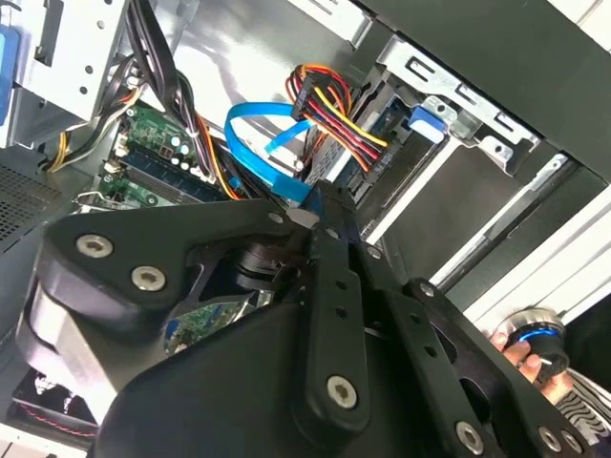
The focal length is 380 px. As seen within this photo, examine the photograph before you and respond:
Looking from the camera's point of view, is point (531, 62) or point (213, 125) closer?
point (531, 62)

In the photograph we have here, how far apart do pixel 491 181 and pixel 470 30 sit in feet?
0.361

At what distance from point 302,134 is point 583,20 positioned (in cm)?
23.7

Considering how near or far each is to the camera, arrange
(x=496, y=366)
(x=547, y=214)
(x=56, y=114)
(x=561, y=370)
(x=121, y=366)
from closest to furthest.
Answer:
(x=121, y=366), (x=496, y=366), (x=547, y=214), (x=56, y=114), (x=561, y=370)

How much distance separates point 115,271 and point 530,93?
162mm

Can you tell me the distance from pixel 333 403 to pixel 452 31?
0.455 ft

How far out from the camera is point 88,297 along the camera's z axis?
68 mm

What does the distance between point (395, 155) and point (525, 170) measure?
60 mm

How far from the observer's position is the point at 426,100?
0.555 ft

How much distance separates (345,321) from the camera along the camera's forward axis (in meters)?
0.083

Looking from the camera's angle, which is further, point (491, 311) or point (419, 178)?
point (491, 311)

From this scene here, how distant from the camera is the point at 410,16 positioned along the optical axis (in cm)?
13.9

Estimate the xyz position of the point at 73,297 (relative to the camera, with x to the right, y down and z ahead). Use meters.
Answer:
(-0.042, 0.013, 0.069)

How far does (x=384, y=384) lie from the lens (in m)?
0.082

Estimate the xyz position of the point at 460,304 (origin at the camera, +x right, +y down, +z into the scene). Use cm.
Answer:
(8.8, 4.4, 21.1)

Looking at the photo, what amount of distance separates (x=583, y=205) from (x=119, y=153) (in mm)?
323

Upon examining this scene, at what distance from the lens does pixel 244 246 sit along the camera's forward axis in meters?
0.108

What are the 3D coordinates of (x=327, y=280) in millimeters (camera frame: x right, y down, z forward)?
(6, 13, 94)

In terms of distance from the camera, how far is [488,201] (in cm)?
21.2

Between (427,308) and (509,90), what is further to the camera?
(509,90)

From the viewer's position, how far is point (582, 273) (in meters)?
0.411

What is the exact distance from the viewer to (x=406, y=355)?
85 millimetres

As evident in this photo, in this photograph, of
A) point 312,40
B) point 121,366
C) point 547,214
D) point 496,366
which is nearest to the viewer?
point 121,366
